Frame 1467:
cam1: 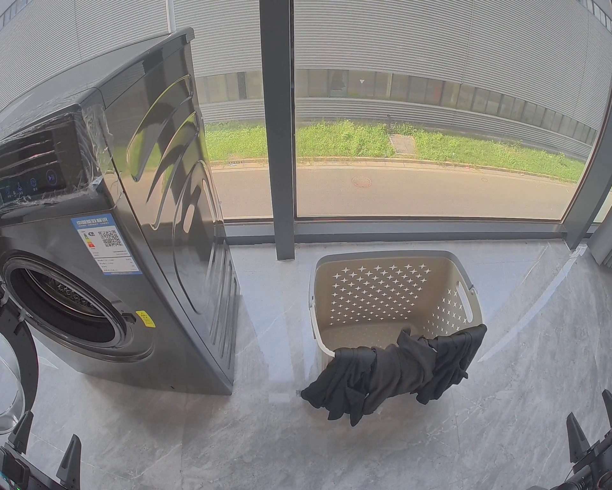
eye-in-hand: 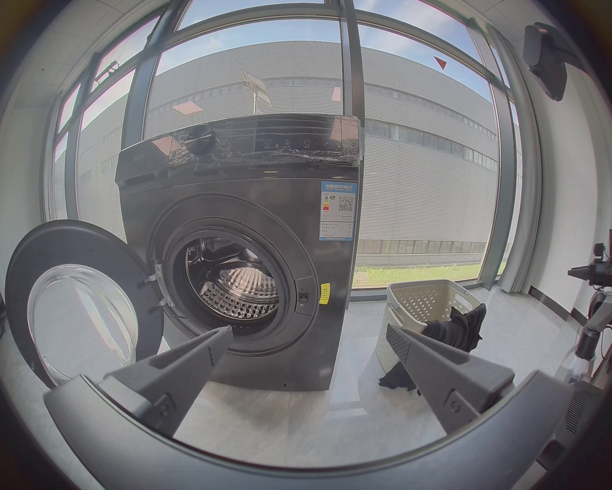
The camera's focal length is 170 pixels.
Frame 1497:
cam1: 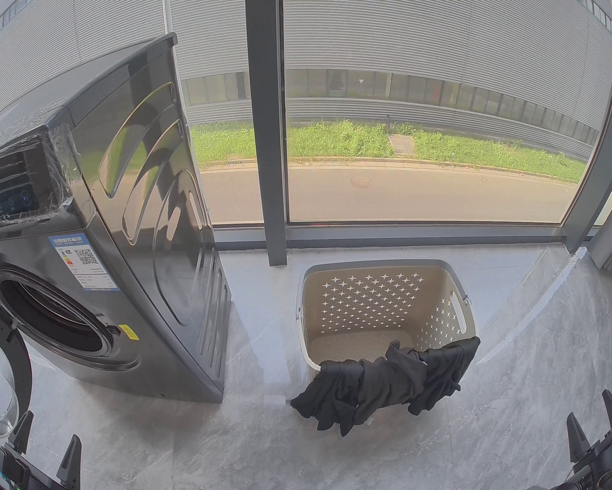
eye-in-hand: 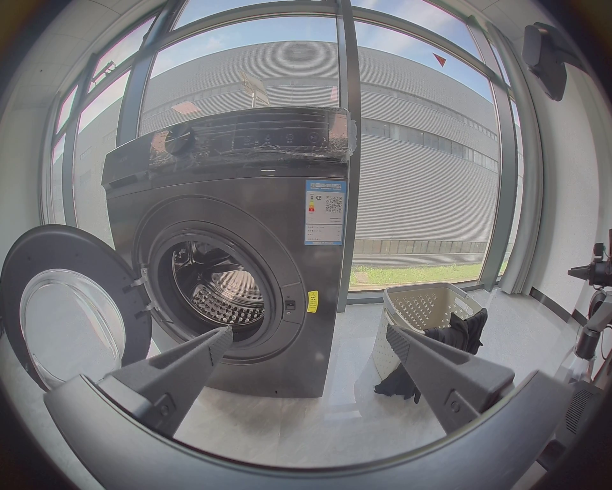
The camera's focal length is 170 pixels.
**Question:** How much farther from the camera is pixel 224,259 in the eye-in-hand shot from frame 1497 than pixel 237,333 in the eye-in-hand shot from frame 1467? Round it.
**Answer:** 21 cm

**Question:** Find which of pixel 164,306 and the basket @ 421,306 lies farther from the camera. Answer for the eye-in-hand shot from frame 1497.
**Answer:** The basket @ 421,306

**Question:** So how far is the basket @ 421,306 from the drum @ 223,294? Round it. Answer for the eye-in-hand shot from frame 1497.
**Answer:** 86 cm

